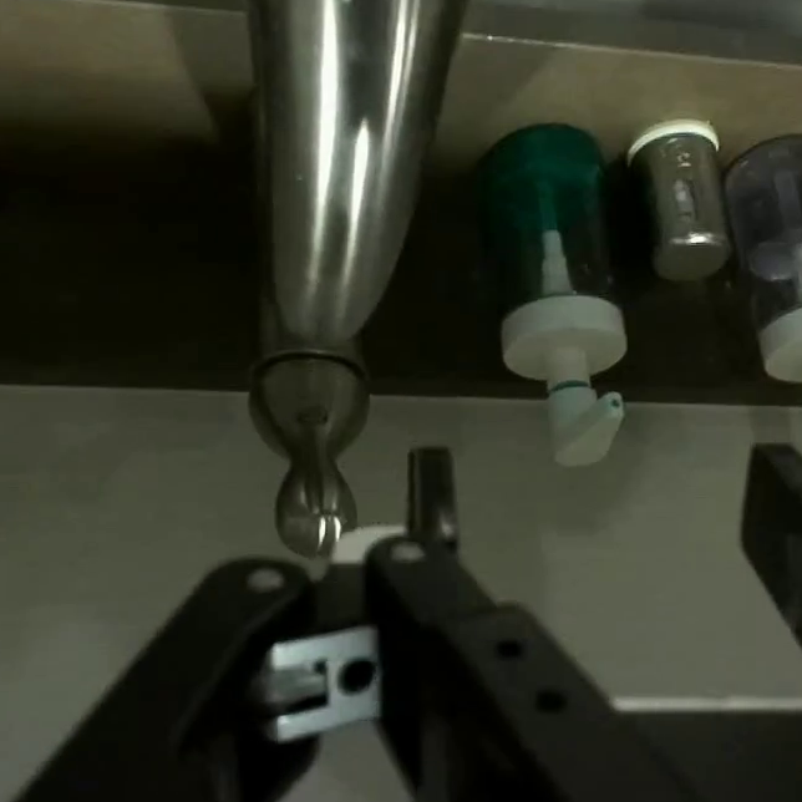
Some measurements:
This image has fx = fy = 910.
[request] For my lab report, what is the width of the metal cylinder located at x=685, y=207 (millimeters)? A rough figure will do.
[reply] 35 millimetres
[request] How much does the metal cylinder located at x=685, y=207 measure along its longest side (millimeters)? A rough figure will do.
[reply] 82 millimetres
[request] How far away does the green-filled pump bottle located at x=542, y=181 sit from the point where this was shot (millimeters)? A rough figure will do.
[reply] 463 millimetres
